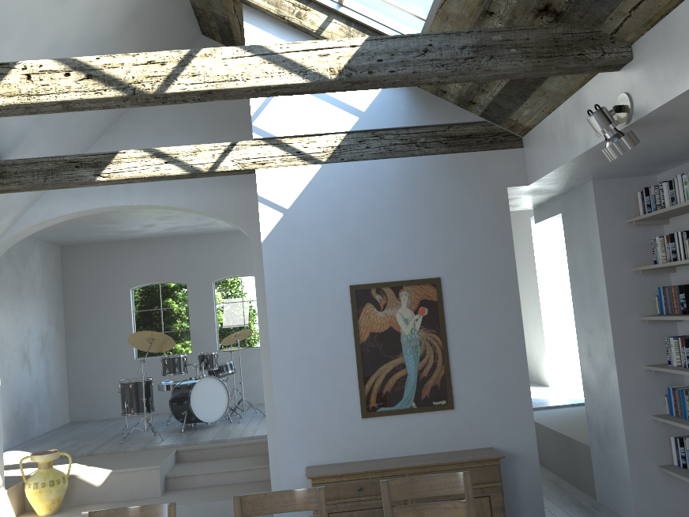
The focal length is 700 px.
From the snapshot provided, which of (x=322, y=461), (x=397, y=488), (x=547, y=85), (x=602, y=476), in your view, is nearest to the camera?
(x=397, y=488)

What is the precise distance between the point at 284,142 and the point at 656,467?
3953 mm

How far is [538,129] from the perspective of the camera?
5.41 metres

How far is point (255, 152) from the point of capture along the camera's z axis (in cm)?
568

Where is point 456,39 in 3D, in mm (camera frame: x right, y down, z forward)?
(606, -1185, 3785)

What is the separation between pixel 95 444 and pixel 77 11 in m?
5.85

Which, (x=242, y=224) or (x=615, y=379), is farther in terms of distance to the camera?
(x=242, y=224)

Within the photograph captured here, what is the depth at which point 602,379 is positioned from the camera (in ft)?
19.5

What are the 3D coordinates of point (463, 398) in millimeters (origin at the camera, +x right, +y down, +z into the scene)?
(943, 1105, 5580)

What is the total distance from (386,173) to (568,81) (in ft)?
5.47

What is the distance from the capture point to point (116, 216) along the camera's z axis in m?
9.38

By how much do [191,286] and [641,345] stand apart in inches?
315

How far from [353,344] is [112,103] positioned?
106 inches

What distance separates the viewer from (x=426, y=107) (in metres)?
5.77

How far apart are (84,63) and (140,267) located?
8.58 metres

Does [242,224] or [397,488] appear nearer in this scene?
[397,488]

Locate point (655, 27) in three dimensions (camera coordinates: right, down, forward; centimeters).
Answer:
(159, -118, 357)

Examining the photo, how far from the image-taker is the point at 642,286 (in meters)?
5.73

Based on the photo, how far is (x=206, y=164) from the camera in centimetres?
565

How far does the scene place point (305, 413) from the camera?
5.51 meters

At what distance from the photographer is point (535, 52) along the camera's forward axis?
3802 mm

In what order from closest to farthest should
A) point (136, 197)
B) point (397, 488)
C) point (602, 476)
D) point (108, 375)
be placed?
point (397, 488), point (602, 476), point (136, 197), point (108, 375)

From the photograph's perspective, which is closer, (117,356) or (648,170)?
(648,170)
